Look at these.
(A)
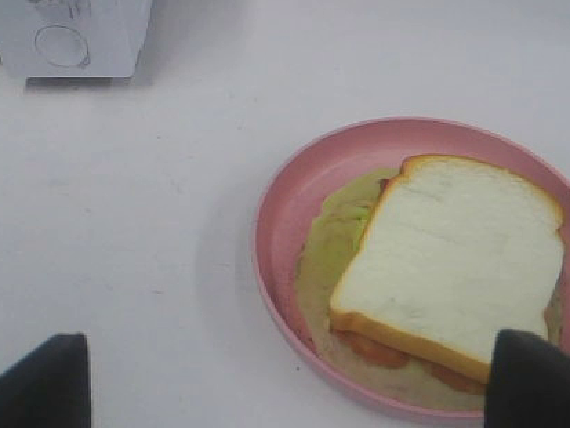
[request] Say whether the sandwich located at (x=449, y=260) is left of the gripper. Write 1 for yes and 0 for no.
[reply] 0
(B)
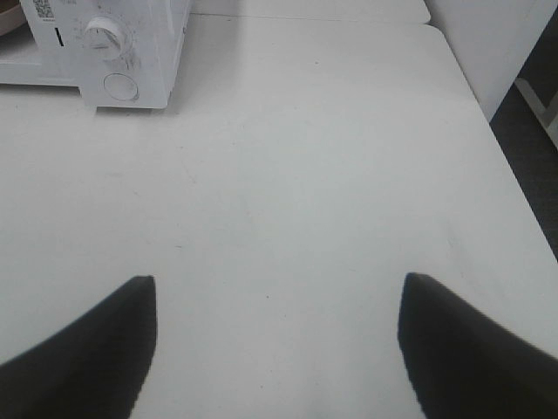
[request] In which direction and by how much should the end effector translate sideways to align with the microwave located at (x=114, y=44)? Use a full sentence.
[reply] To be in line with the microwave located at (x=114, y=44), the fingertips should slide 15.1 cm left.
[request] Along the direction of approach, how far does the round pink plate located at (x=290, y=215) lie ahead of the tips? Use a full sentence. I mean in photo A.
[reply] The fingertips would come level with the round pink plate located at (x=290, y=215) after a forward move of 30.9 cm.
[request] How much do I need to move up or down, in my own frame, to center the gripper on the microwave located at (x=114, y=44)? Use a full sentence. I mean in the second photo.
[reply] In the wrist view, the vertical jog that puts the tool tip in line with the microwave located at (x=114, y=44) is 5.4 cm up.
